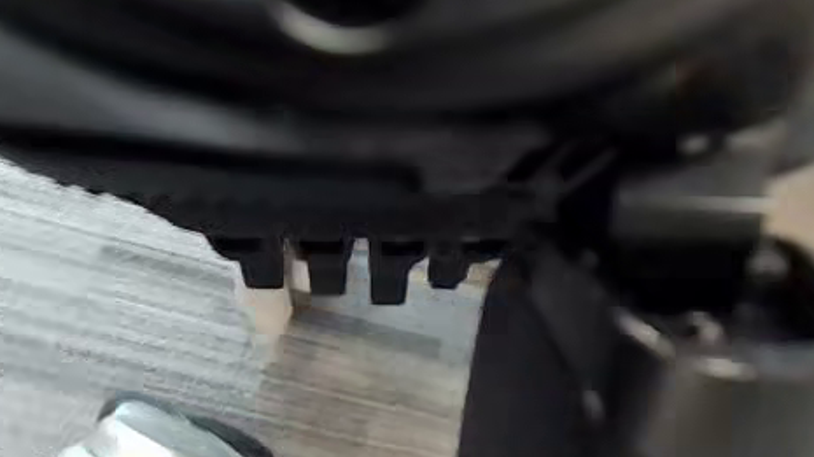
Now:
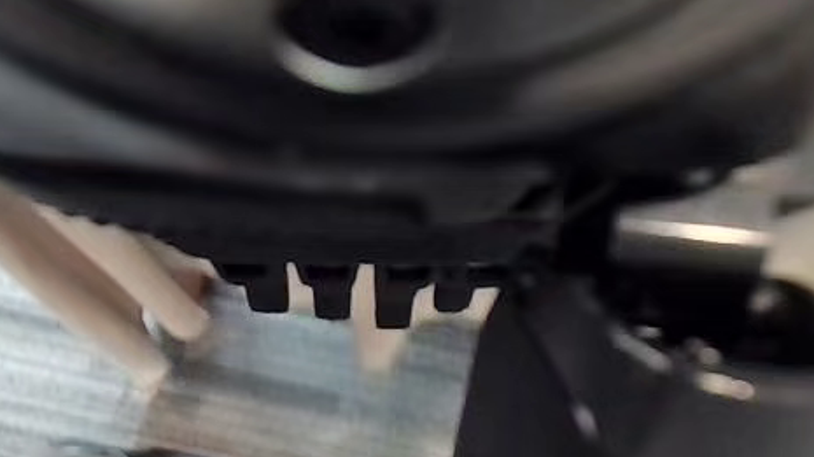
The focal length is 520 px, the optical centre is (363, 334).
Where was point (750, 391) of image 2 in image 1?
moved
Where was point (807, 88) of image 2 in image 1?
on the gripper
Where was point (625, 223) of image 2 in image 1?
moved
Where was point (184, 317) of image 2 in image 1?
hidden
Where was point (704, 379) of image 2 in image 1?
moved
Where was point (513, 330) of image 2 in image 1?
on the gripper
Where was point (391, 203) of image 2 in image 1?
on the gripper
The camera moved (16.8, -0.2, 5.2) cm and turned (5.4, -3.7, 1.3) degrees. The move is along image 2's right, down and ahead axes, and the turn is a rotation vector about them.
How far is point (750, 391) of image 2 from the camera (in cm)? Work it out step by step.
Match in image 1: it moved, so can't triangulate
Depth by eye ≈ 4.4 cm
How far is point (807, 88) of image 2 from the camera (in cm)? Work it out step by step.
Match in image 1: it moves with the camera, so can't triangulate
Depth by eye ≈ 4.7 cm
